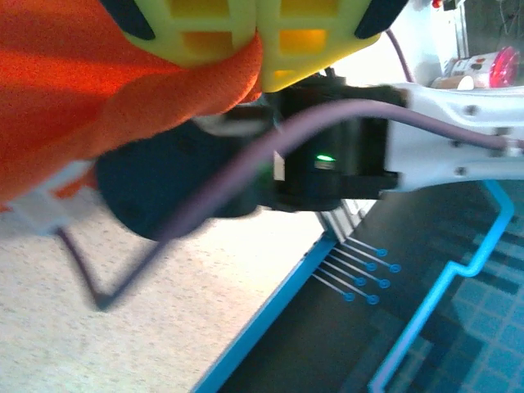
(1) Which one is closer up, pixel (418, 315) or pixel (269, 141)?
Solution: Pixel (269, 141)
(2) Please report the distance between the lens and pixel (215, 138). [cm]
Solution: 12.2 centimeters
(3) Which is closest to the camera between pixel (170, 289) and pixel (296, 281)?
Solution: Pixel (170, 289)
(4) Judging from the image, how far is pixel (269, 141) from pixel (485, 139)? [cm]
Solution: 12.9 centimeters
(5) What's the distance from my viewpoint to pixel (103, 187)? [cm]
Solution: 13.2 centimeters
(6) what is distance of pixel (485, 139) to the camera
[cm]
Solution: 17.1 centimeters
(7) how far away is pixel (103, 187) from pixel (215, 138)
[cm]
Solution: 5.3 centimeters
